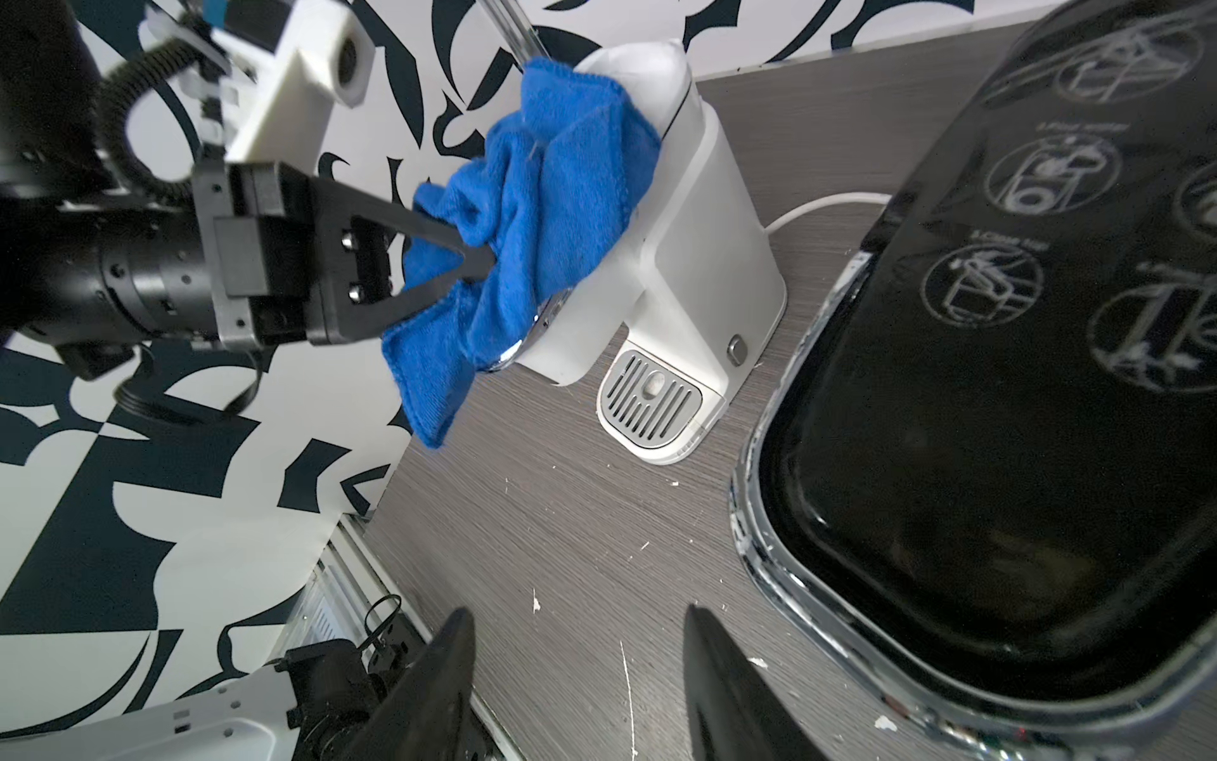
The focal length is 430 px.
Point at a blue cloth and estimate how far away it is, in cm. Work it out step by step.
Pixel: (547, 199)
Endpoints: (429, 183), (554, 293)
Span in the image = √((554 − 429)² + (293 − 183)²) = 167 px
Actual span ≈ 8.0 cm
Distance from the camera = focal length × actual span / span in the image = 430 × 8.0 / 167 = 20.6 cm
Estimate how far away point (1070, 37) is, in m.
0.118
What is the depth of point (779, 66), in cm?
48.6
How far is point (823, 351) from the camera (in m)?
0.124
